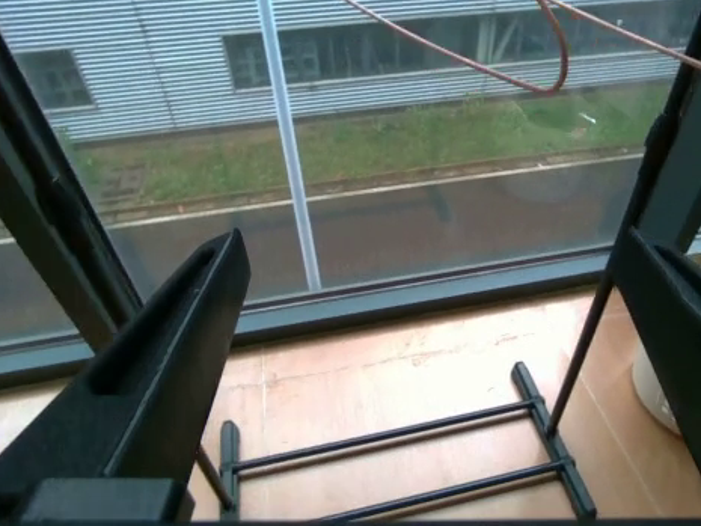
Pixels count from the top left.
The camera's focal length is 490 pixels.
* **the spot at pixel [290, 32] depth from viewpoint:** 97 cm.
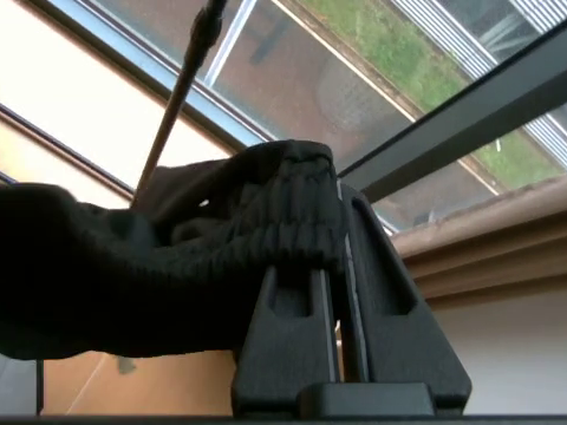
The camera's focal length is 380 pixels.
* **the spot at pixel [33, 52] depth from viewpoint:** 116 cm.
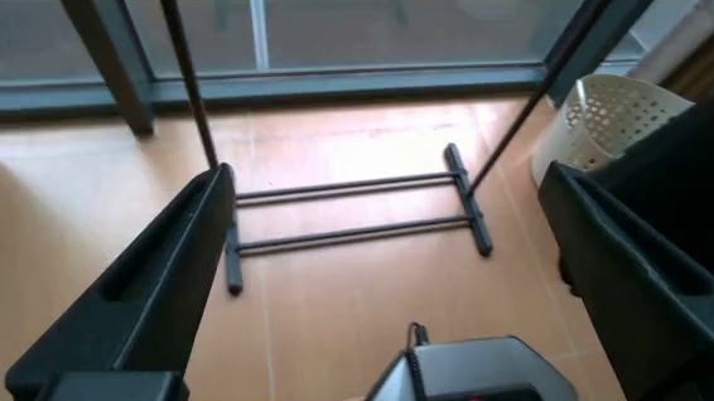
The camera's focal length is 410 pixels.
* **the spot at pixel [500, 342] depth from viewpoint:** 89 cm.
